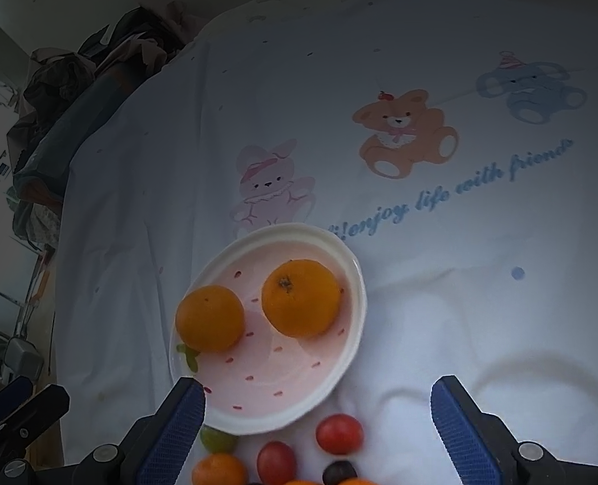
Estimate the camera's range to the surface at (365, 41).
Around 50.4 cm

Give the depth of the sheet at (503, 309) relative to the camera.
Around 21.3 cm

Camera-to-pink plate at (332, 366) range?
Around 25.1 cm

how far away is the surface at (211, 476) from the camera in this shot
Around 21.2 cm

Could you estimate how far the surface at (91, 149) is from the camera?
Around 56.5 cm

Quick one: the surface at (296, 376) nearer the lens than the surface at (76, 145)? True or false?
True

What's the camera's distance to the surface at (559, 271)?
Around 20.3 cm

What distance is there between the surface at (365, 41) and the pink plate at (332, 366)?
Around 50.4 cm

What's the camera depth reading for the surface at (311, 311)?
Around 26.0 cm

